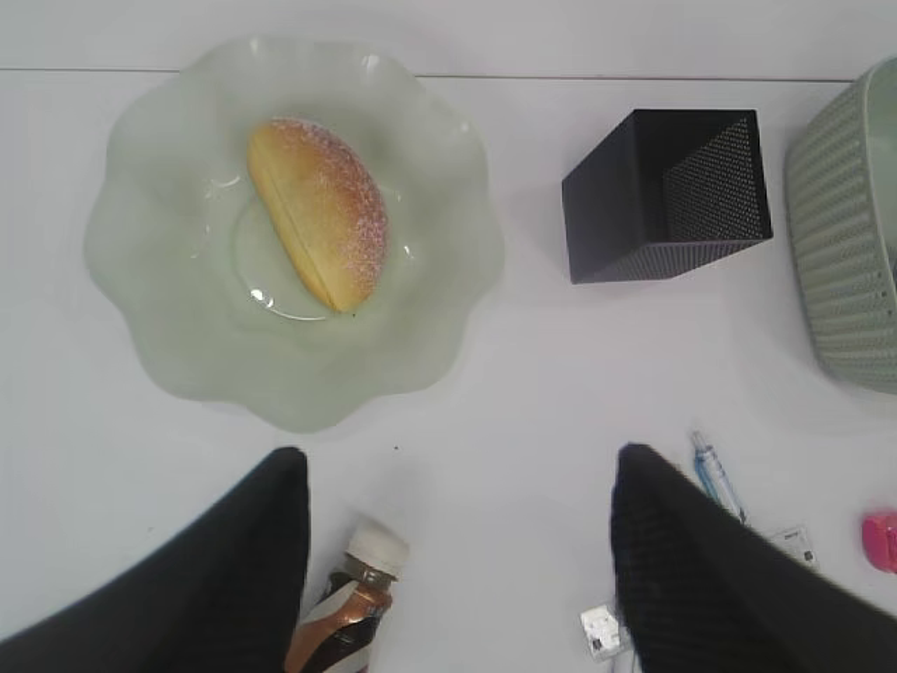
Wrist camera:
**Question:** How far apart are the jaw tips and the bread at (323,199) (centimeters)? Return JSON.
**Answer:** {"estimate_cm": 27.3}

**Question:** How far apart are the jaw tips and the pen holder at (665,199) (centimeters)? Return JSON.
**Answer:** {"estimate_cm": 38.5}

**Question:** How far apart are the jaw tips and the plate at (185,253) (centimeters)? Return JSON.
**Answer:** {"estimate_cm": 32.4}

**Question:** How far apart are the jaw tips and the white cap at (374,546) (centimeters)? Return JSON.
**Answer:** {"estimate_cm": 27.2}

